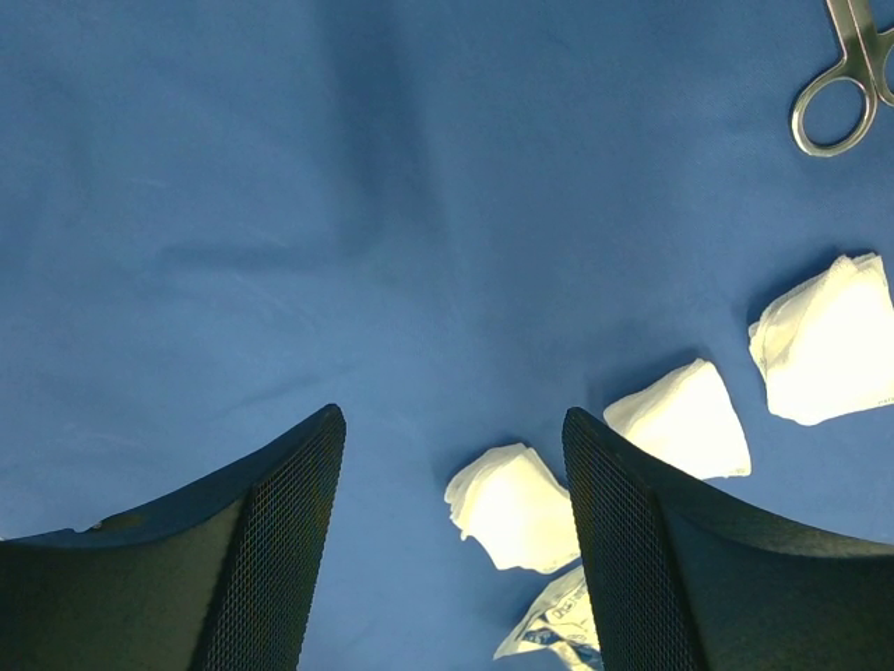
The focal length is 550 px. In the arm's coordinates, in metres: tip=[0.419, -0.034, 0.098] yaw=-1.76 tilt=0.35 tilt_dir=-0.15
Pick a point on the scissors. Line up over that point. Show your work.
Scissors: at (868, 48)
Where the gripper would land: (457, 294)
Offset right in the picture ≈ 0.131 m
Offset up in the picture ≈ 0.089 m
Picture right, in the arm's axes = (cos(yaw), sin(yaw)) = (cos(-1.76), sin(-1.76)) = (-0.188, -0.982)
Picture up, in the arm's axes = (-sin(yaw), cos(yaw)) = (0.982, -0.188)
Move = offset right · picture right + offset up · picture up = 0.131 · (-0.188, -0.982) + 0.089 · (0.982, -0.188) = (0.063, -0.145) m
New position = tip + move = (0.419, -0.034) + (0.063, -0.145) = (0.482, -0.179) m
Distance to move = √(0.063² + (-0.145)²) = 0.158 m
Lined up before the move (within 0.02 m)? 0.158 ≥ 0.02, so no
